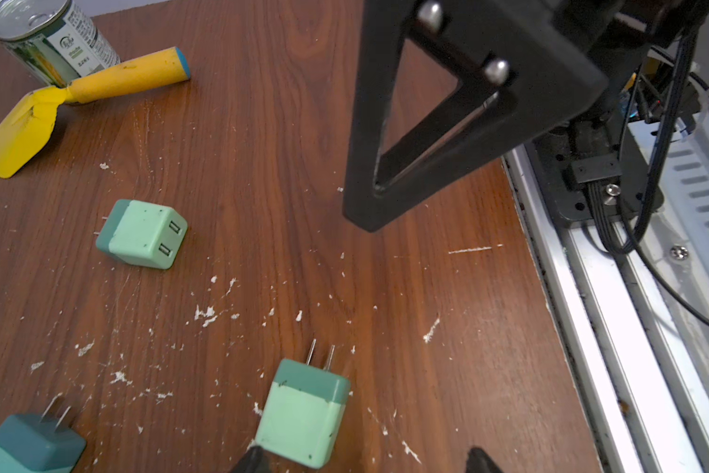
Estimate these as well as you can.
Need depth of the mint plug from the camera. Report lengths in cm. 16.8
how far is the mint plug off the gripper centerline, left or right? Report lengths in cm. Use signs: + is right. -3.1
